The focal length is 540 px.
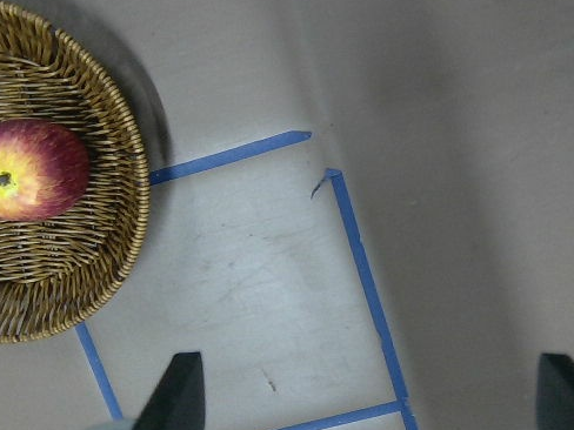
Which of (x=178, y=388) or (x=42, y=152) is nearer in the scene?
(x=178, y=388)

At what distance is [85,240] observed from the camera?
1.453 feet

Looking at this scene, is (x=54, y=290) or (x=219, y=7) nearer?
(x=219, y=7)

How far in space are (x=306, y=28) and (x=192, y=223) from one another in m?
0.17

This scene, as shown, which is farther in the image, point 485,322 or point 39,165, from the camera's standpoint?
point 485,322

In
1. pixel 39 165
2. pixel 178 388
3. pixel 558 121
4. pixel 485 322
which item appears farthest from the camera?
pixel 485 322

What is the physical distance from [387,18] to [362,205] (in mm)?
138

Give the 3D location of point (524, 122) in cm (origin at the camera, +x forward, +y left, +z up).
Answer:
(38.7, -17.4, 6.8)

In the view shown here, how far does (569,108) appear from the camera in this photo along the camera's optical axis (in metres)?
0.38

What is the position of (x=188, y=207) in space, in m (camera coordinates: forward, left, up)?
(0.428, 0.076, 0.006)

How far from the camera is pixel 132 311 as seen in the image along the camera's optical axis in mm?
455

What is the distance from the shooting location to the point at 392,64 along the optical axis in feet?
1.27

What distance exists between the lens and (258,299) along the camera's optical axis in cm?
44.2

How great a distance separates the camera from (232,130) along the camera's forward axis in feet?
1.34

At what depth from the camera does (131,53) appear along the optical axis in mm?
403

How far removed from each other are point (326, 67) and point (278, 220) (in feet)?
0.40

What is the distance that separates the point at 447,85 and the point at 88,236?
0.979 ft

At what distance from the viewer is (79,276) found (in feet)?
1.44

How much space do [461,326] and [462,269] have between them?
1.87 inches

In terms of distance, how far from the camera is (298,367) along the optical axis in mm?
454

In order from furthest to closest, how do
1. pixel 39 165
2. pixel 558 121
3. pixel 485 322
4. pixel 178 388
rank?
pixel 485 322 → pixel 558 121 → pixel 39 165 → pixel 178 388

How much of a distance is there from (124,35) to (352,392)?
0.33m

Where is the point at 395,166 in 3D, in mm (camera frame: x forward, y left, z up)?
(405, -82, 37)
